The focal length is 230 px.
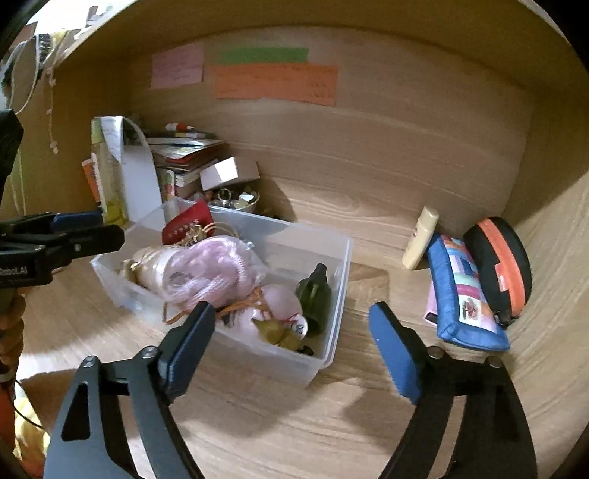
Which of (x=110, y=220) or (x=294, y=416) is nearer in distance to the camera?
(x=294, y=416)

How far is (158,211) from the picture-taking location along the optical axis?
27.0 cm

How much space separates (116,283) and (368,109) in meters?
0.377

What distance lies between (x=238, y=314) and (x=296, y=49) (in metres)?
0.351

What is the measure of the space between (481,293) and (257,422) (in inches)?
11.17

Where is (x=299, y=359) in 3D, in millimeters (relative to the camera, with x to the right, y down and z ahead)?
(3, 80, 140)

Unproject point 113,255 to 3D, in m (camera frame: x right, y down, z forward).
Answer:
(-0.205, 0.017, 0.203)

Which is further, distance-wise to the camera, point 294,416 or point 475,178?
point 475,178

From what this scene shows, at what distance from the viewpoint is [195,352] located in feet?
0.258

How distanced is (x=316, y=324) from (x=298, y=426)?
0.329ft

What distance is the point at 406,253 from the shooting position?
335mm

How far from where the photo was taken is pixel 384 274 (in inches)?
12.66

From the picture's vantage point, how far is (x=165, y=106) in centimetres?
36.0

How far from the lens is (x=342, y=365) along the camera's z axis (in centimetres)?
20.6

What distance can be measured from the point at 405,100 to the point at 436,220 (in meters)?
0.173

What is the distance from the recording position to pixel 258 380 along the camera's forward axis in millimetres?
186

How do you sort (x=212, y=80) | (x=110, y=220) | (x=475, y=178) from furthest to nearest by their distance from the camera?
1. (x=110, y=220)
2. (x=212, y=80)
3. (x=475, y=178)

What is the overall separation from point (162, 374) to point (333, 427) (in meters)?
0.171

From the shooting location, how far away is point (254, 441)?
13.6 centimetres

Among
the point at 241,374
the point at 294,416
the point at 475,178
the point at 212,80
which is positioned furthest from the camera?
the point at 212,80

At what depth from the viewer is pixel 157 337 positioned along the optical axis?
20.3 cm

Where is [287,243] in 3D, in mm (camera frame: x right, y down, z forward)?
(-9, 5, 287)

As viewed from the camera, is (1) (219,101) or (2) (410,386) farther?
(1) (219,101)
